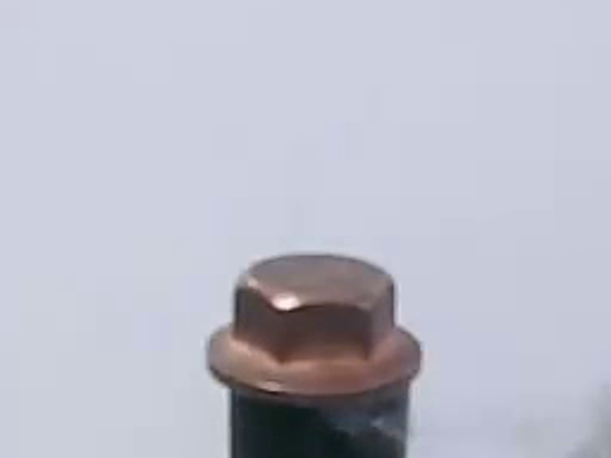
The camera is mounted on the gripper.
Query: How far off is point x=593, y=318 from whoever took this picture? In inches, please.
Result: About 16.4 in.
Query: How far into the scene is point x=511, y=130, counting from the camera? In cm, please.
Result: That's 42.1 cm.
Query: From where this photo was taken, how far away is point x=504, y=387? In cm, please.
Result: It's 42.8 cm away.
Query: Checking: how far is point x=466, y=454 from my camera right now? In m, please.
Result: Depth: 0.433 m.
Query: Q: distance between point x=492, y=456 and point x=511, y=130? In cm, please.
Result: Just about 13.3 cm.
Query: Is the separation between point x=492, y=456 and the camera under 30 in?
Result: yes
